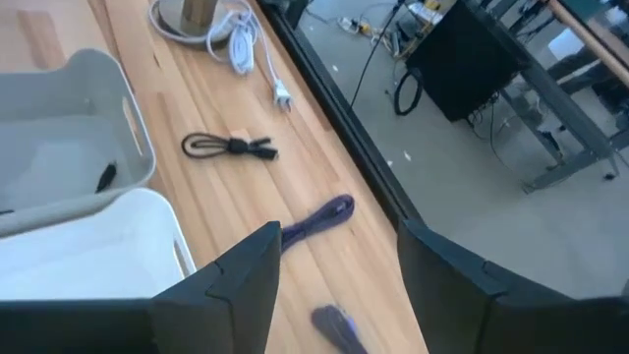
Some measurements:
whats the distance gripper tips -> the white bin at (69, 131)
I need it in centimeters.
31.1cm.

